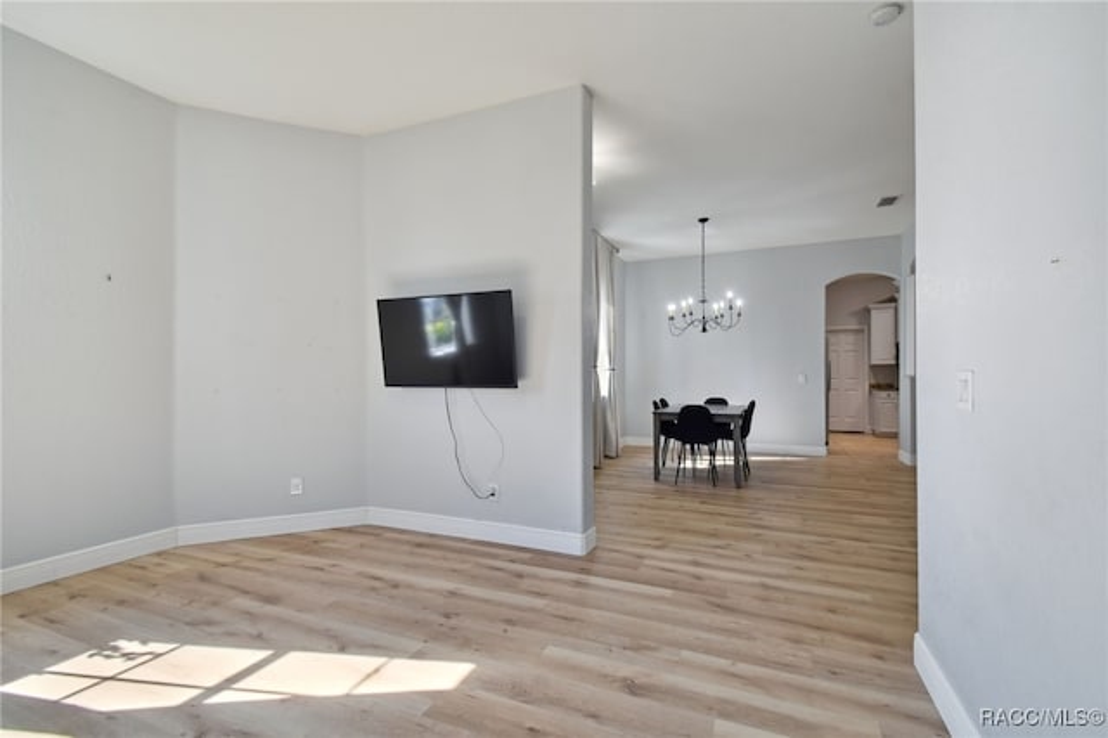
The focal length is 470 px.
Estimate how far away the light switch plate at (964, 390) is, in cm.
154.1
